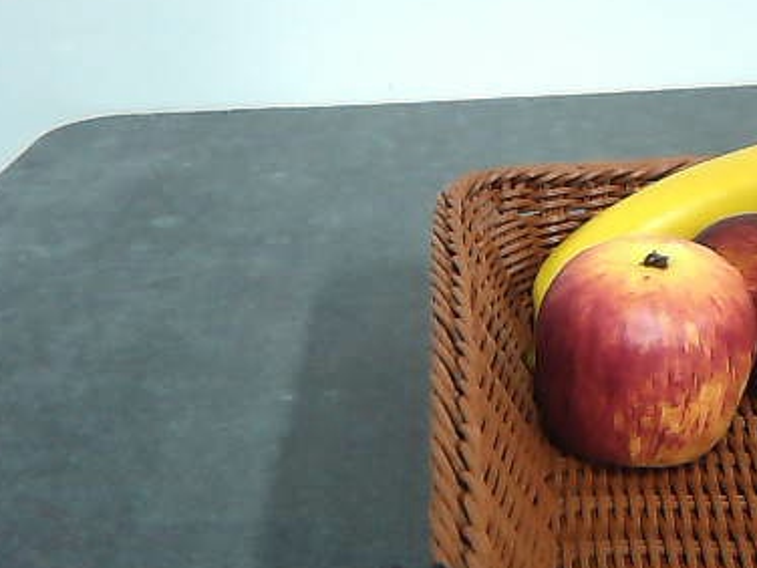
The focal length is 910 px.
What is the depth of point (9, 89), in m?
0.692
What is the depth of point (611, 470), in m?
0.308
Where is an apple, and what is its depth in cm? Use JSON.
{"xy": [643, 327], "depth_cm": 27.2}
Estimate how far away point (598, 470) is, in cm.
30.9
